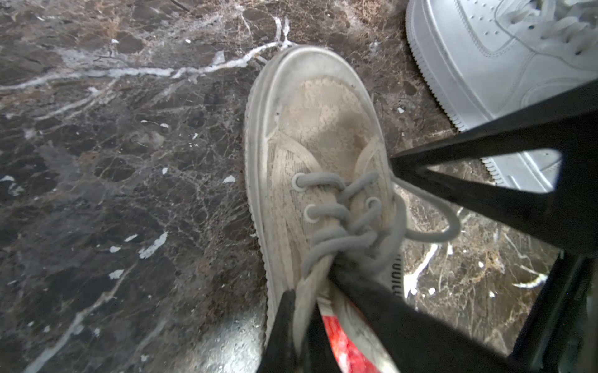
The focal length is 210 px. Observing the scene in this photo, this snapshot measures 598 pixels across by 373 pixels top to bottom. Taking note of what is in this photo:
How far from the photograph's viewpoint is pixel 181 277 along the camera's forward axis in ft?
0.421

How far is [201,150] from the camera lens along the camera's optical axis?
14.6 cm

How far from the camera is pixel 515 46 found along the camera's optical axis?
0.600ft

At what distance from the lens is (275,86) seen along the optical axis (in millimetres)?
116

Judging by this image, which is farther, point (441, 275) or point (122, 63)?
point (441, 275)

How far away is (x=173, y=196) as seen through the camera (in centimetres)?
13.6

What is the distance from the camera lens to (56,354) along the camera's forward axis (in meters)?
0.106

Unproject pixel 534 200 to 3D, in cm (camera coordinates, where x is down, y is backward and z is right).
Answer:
(0.8, -9.2, 10.6)

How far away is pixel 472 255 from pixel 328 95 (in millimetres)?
205

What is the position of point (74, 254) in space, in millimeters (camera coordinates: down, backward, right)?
(38, -115, -121)

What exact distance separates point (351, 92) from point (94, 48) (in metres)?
0.170

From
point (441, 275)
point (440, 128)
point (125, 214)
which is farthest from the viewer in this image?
point (440, 128)

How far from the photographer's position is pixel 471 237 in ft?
0.677

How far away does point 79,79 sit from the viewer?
0.132 m

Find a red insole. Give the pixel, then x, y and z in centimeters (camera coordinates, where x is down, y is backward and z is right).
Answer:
[342,342], at (6.5, -9.0, 2.1)

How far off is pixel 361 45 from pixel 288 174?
7.14 inches

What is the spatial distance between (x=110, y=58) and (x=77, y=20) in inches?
1.23

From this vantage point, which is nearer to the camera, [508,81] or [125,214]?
[125,214]
